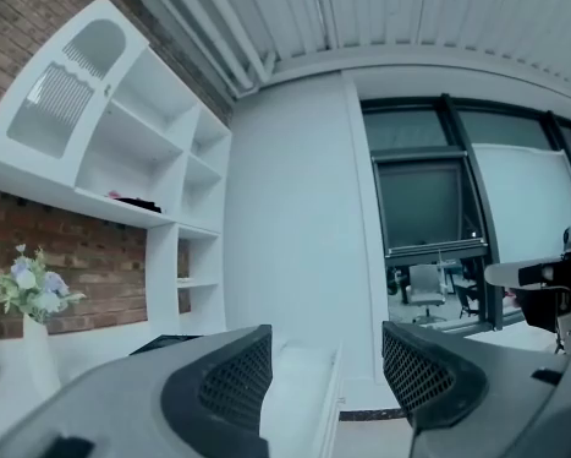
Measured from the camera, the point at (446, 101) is 118 cm away.
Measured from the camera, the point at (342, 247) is 105 cm away.
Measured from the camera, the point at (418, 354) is 5 cm away.
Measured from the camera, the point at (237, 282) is 125 cm away.
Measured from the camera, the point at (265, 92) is 155 cm away.
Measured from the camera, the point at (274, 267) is 118 cm away.
